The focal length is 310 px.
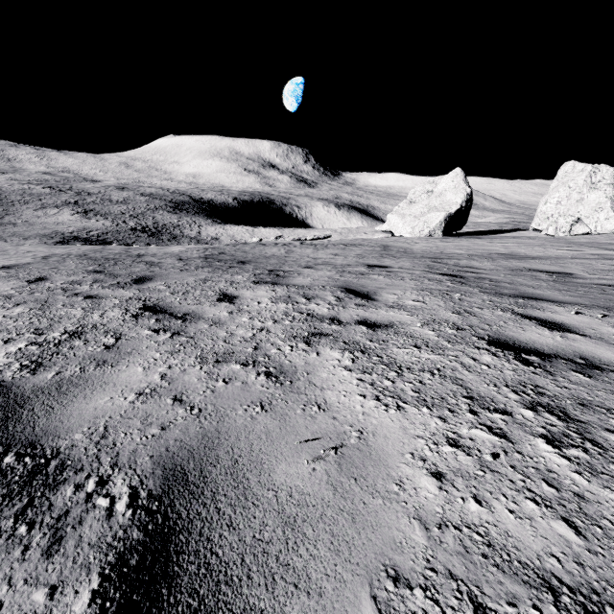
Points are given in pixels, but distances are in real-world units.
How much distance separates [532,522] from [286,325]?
259 cm

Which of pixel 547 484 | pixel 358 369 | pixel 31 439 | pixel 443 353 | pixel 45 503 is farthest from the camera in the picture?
pixel 443 353

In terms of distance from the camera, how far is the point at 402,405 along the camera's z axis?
6.62ft

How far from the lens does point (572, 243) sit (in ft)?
43.3

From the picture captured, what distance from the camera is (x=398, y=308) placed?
3.92 m

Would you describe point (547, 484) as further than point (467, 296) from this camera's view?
No

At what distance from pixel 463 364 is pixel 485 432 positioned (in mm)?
837

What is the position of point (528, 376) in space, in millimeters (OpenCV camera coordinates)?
(1707, 537, 2369)

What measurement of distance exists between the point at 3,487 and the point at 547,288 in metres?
6.99

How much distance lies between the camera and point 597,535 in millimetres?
1222

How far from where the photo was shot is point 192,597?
1007 mm

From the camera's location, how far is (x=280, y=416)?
1.92 meters

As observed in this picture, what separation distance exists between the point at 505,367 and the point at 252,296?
3.35m

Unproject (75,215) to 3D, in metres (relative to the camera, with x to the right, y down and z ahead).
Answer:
(-45.68, -18.06, 60.53)

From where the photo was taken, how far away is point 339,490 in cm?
141

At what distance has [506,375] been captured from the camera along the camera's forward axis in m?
2.37

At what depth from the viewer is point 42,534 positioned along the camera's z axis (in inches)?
46.9

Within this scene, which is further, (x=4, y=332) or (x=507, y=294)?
(x=507, y=294)

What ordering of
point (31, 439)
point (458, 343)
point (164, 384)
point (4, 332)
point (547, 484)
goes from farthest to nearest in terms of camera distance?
point (4, 332) > point (458, 343) > point (164, 384) > point (31, 439) > point (547, 484)

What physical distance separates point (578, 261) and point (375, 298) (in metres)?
7.99

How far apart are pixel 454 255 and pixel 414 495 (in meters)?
11.4

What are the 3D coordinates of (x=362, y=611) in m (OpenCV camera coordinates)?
(0.18, 0.97, 0.98)

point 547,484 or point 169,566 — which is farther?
point 547,484
